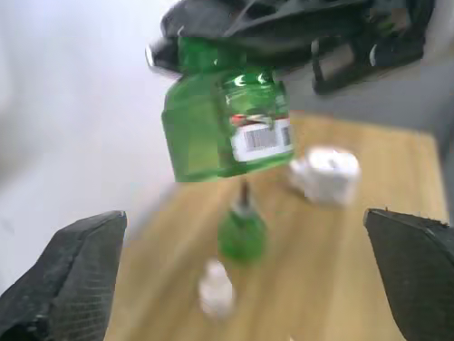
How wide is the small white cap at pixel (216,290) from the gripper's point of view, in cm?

Approx. 2.7 centimeters.

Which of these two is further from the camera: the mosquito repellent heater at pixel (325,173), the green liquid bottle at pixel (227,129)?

The mosquito repellent heater.

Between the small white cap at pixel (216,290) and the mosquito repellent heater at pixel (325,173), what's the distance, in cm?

Approx. 17.7 centimeters.

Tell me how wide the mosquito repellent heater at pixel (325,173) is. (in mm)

Approx. 74 millimeters.

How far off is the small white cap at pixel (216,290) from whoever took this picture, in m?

Approx. 0.286 meters.

